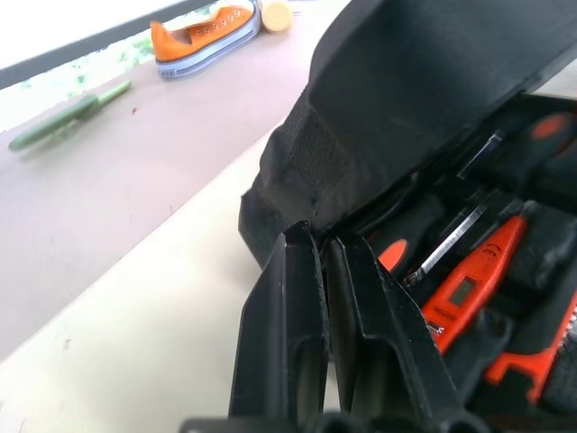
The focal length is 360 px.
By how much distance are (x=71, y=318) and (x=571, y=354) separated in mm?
224

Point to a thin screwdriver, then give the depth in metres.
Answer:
[443,247], 0.149 metres

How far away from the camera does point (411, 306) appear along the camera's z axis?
68mm

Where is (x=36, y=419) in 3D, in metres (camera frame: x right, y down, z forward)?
(-0.108, 0.087, 0.153)

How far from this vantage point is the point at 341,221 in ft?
0.294

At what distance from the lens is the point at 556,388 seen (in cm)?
11.8

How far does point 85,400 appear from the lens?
156mm

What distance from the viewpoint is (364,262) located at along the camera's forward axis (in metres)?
0.074

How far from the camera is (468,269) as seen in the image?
0.471 feet

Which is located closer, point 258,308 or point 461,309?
point 258,308

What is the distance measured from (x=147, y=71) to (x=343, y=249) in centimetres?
47.0

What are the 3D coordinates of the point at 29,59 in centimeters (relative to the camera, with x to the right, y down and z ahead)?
(-37.2, -22.9, 51.1)

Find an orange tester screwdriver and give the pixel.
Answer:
[467, 286]

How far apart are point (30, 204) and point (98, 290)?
0.134 m

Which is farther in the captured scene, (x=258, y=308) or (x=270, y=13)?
(x=270, y=13)

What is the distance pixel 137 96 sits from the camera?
40.4 cm

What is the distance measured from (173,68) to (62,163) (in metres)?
0.179

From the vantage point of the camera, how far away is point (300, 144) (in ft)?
0.304

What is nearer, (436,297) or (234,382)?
(234,382)
